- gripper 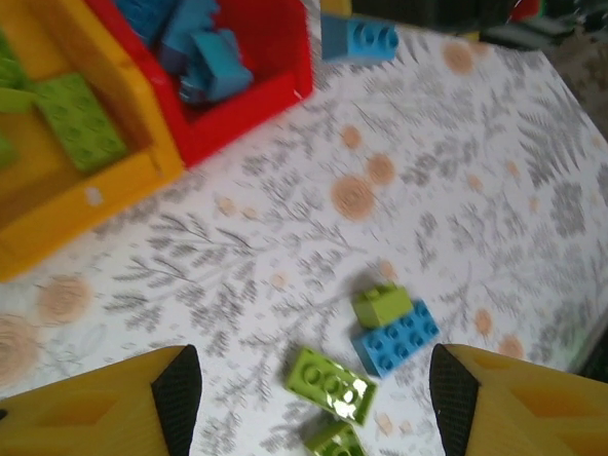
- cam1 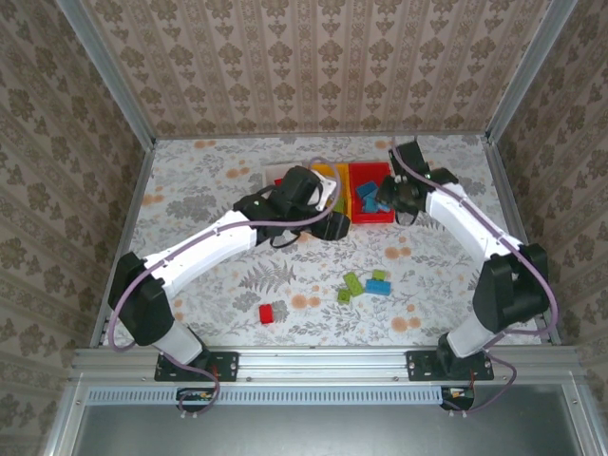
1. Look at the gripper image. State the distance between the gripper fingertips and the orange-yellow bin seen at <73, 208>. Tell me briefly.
Estimated at 19.1 cm.
